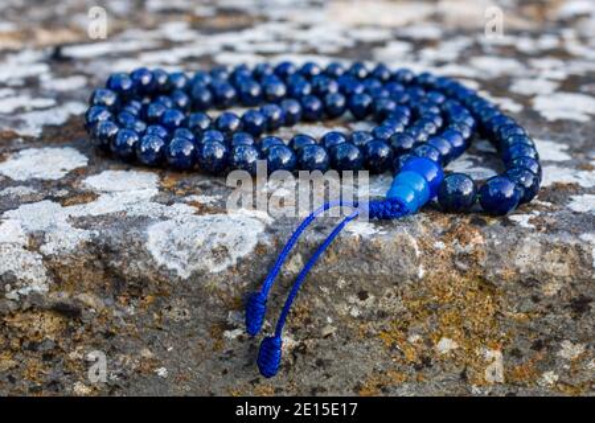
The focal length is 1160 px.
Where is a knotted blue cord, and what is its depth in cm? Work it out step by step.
Position in the image: (275, 341)
Edge pixels: (257, 362), (370, 201)
Apparent size = √((370 − 257)² + (362 − 201)²) = 197 px
Real size ≈ 3.7 cm
Depth = focal length × real size ÷ apparent size = 1160 × 3.7 ÷ 197 = 21.8 cm
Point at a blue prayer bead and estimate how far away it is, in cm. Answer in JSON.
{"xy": [499, 196], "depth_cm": 22.8}
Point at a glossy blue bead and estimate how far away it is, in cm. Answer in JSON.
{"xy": [426, 172], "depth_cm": 23.3}
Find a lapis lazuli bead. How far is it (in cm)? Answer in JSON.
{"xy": [456, 193], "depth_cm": 22.9}
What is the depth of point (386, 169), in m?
0.254
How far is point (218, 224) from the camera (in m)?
0.227
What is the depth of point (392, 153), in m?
0.253
